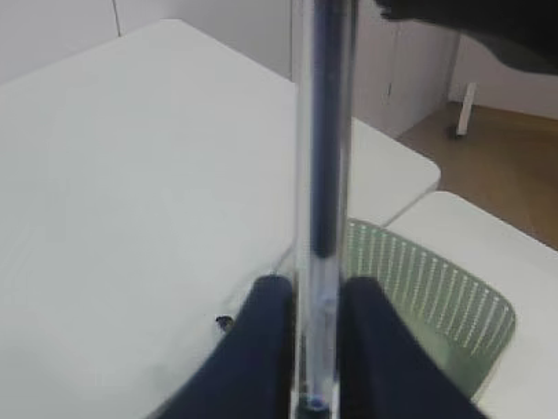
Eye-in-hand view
(1) Need depth of point (x=328, y=196) from the camera.
Options: 0.10 metres | 0.17 metres | 0.07 metres
Solution: 0.10 metres
(2) For this image, determine the depth of point (x=117, y=28).
Options: 0.76 metres | 1.12 metres
Solution: 1.12 metres
(3) Compare point (x=544, y=88) with point (x=354, y=152): which one is closer to the camera?
Options: point (x=544, y=88) | point (x=354, y=152)
Solution: point (x=354, y=152)
(4) I'm trying to figure out if point (x=274, y=403) or point (x=493, y=82) is closer to the camera. Which?
Options: point (x=493, y=82) | point (x=274, y=403)
Solution: point (x=274, y=403)
